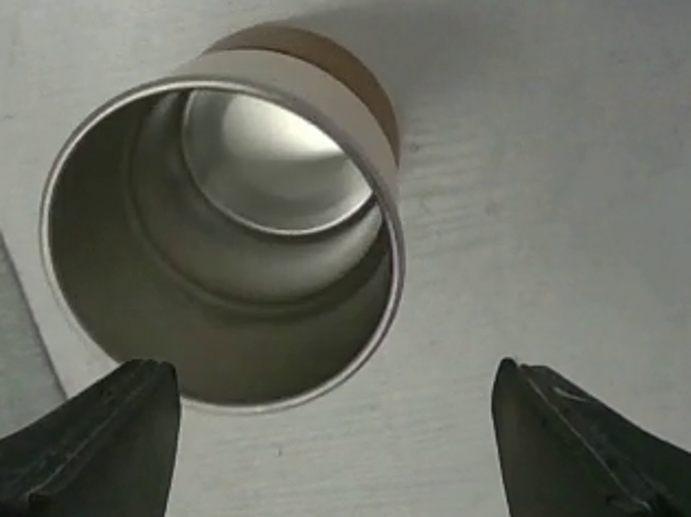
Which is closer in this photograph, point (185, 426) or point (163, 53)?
point (163, 53)

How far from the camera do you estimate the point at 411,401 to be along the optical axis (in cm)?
29.0

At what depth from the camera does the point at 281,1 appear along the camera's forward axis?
23.7 cm

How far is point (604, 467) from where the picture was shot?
96 mm

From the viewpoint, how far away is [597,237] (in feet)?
0.844

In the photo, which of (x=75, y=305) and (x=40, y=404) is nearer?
(x=75, y=305)

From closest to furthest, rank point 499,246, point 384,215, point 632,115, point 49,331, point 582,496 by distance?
point 582,496, point 384,215, point 632,115, point 499,246, point 49,331

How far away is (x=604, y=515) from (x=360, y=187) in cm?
17.1

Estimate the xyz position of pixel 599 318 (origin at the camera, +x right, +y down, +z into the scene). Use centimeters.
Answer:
(7.9, 1.9, 26.9)

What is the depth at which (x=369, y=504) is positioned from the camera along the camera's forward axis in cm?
31.0

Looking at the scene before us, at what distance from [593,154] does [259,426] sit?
5.66 inches

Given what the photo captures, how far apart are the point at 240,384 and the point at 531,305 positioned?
0.107 m

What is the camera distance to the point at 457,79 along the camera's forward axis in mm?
241

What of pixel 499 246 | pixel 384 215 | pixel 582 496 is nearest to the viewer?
pixel 582 496

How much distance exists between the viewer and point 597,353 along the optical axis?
0.274m

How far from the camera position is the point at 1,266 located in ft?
0.929

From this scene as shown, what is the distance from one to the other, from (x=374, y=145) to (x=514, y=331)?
0.106 meters

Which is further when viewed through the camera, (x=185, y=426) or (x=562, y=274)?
(x=185, y=426)

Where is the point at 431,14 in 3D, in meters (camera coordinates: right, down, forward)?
(0.023, -0.066, 0.235)

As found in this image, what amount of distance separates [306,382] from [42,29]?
13.3cm

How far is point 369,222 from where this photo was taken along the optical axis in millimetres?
252

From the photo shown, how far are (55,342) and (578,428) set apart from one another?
227 mm

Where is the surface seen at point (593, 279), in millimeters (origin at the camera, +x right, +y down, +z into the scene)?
(75, 6, 263)
